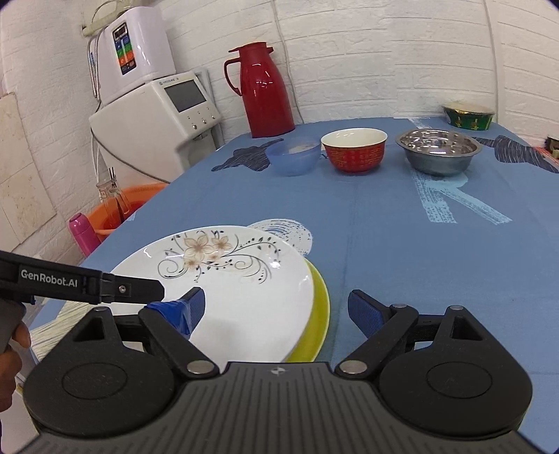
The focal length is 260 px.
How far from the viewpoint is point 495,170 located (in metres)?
0.319

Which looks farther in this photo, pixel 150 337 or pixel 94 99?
pixel 94 99

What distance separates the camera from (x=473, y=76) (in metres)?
0.521

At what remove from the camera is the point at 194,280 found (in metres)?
0.237

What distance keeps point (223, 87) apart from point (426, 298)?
886 millimetres

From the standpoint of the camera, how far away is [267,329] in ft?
0.526

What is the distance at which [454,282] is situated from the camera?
0.611 ft

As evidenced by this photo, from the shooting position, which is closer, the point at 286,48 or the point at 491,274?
the point at 491,274

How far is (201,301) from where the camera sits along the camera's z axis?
0.432ft

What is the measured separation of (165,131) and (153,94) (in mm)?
123

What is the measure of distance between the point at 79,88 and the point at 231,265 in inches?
43.18

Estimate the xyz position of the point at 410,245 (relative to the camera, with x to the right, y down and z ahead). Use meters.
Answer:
(0.132, 0.017, 0.239)

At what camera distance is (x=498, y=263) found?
18.3 cm

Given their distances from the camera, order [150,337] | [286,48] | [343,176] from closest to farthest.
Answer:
[150,337]
[343,176]
[286,48]

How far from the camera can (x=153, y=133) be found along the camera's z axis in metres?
0.710

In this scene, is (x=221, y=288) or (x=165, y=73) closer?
(x=221, y=288)

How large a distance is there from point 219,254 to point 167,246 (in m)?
0.057

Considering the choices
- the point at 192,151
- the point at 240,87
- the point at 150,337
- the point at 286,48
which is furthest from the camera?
the point at 192,151

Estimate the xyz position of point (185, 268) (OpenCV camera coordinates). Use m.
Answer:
(-0.094, 0.040, 0.249)

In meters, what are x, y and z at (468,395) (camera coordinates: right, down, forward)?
(0.042, 0.037, 0.037)

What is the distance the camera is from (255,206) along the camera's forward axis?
377mm

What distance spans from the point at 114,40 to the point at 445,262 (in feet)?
3.336

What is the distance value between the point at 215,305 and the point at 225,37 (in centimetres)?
86.4
